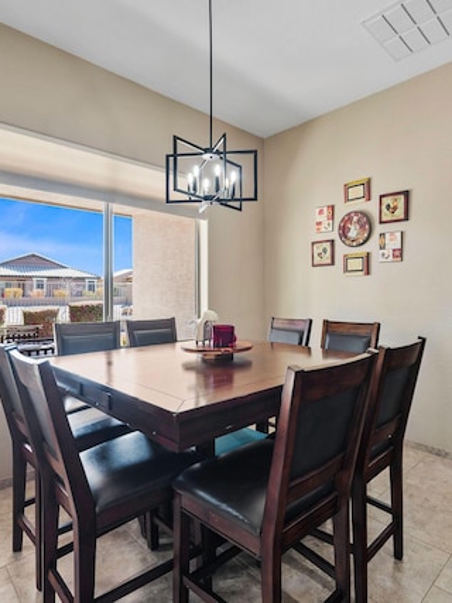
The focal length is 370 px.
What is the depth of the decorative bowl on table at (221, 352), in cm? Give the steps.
Edges: (181, 347), (253, 347)
Actual size ≈ 38.0 cm
Size in the image = 253 - 181 = 72 px
Depth = focal length * actual size / size in the image = 370 * 38.0 / 72 = 195.3 cm
